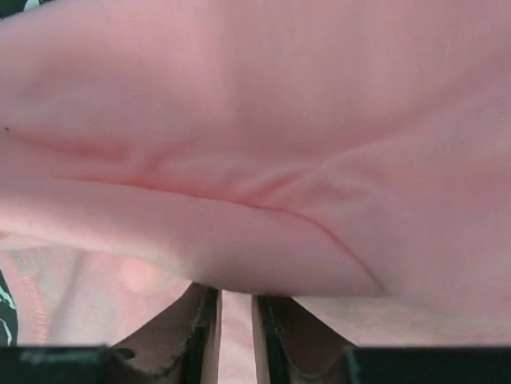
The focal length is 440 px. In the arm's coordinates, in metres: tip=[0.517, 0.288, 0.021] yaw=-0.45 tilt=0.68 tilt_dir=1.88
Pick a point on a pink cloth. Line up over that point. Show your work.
Pink cloth: at (346, 127)
Where the gripper would land: (238, 270)
Gap right in the image ≈ 0.034 m
Gap up in the image ≈ 0.052 m
Image right, in the arm's axes = (cos(yaw), sin(yaw)) = (cos(-0.45), sin(-0.45)) = (0.900, -0.435)
Image up, in the arm's axes = (-sin(yaw), cos(yaw)) = (0.435, 0.900)
Move = gap right · image right + gap up · image up = 0.034 · (0.900, -0.435) + 0.052 · (0.435, 0.900) = (0.053, 0.032) m
Goal = tip + move = (0.517, 0.288) + (0.053, 0.032) = (0.570, 0.320) m
Distance to move = √(0.053² + 0.032²) = 0.062 m
Lined up already (within 0.02 m)? 0.062 ≥ 0.02, so no
